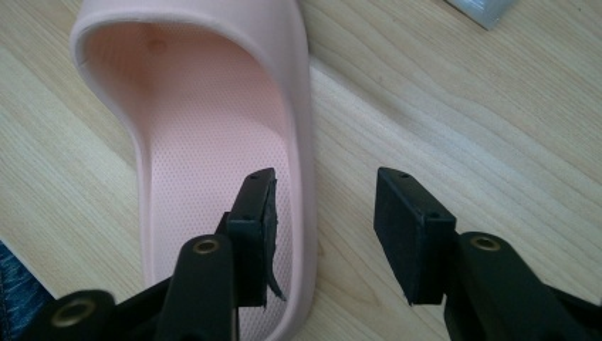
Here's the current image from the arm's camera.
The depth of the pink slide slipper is 17.0 cm.
